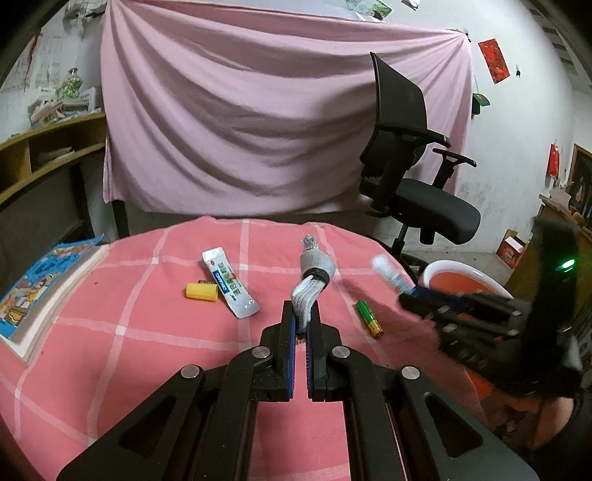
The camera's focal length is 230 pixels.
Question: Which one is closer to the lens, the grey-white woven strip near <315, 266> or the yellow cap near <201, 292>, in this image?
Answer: The grey-white woven strip

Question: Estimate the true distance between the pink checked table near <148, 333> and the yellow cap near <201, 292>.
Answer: 62 millimetres

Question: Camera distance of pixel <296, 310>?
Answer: 106 millimetres

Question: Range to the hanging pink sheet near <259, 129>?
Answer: 790 millimetres

